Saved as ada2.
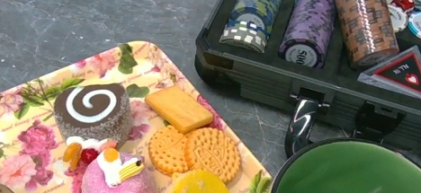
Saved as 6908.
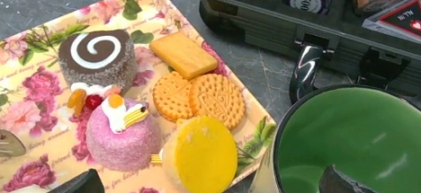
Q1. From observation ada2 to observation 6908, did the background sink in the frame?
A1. no

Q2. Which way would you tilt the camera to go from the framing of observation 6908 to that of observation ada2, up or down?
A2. up

